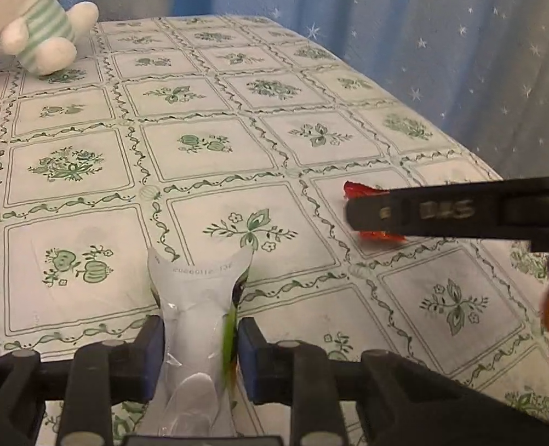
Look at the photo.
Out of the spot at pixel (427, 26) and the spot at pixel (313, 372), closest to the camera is the spot at pixel (313, 372).
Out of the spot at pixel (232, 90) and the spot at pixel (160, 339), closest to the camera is the spot at pixel (160, 339).
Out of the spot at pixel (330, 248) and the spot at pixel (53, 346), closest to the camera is the spot at pixel (53, 346).
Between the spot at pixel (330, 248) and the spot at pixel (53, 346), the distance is 0.161 metres.
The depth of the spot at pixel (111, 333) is 0.173 metres.
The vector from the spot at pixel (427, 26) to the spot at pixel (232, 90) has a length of 0.547 metres.
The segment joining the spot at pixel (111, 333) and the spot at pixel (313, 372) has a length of 0.120 metres.
